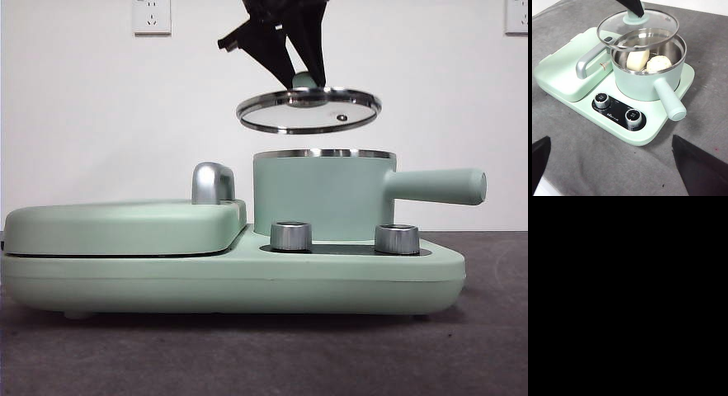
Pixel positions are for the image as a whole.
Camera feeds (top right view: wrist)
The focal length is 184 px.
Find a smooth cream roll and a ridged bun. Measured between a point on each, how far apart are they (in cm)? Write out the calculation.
Smooth cream roll: pixel (637, 60), depth: about 40.2 cm
Ridged bun: pixel (660, 63), depth: about 38.5 cm
Gap in the image plane: about 4.5 cm
Depth gap = 40.2 - 38.5 = 1.7 cm
Straight-line distance = sqrt(gap in the image plane^2 + depth gap^2) = sqrt(4.5^2 + 1.7^2) = 4.8 cm
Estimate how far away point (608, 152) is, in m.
0.40
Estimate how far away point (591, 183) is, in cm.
36.0
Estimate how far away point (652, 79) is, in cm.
35.0
